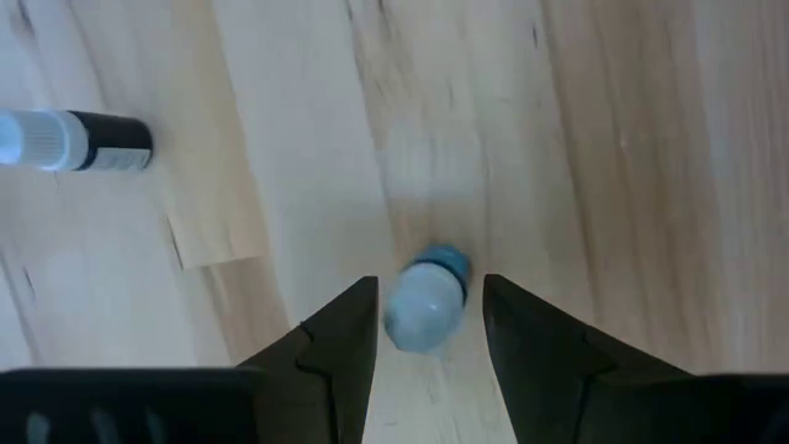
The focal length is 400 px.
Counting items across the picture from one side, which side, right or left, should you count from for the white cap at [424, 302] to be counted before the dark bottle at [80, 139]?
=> right
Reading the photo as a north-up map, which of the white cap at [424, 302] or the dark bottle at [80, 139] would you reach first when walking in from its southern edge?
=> the white cap
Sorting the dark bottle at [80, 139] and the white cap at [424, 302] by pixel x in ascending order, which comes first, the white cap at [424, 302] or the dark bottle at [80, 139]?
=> the dark bottle
